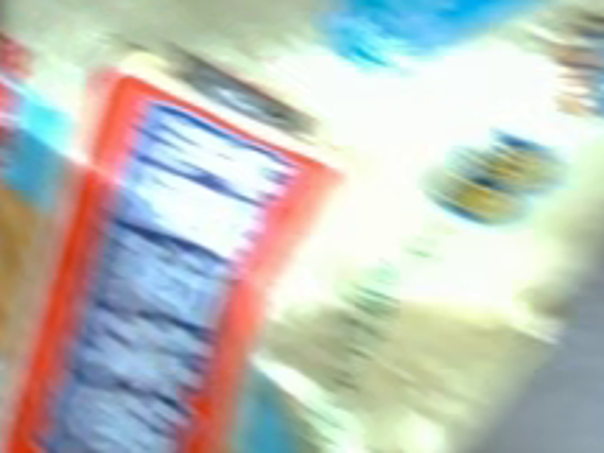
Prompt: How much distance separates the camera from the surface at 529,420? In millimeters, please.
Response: 206 mm

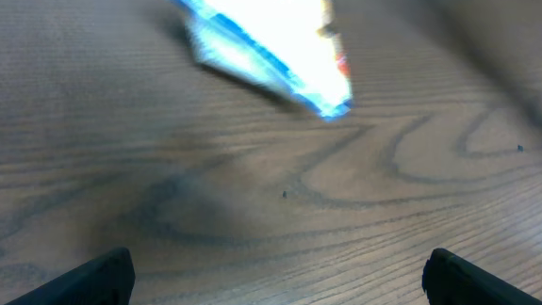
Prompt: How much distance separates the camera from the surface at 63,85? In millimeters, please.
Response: 224 mm

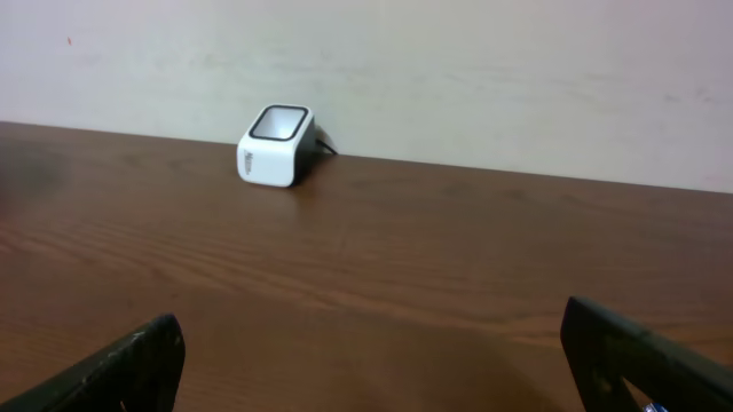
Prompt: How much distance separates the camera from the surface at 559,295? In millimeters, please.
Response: 354 mm

